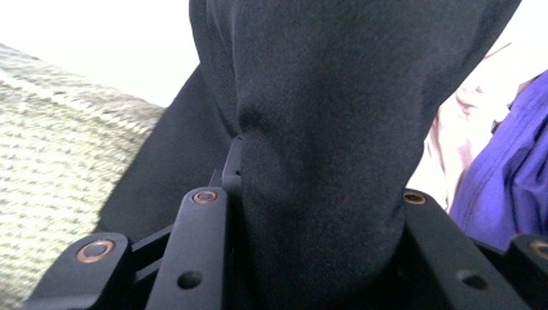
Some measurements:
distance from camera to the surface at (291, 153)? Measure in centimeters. Around 6.4 centimeters
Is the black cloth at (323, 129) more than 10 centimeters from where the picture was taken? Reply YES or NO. NO
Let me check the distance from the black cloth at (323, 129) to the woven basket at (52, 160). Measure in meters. Around 0.328 meters
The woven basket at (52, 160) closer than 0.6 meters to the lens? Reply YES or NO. YES
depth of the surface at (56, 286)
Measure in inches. Around 2.0 inches
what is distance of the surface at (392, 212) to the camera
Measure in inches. Around 2.4 inches
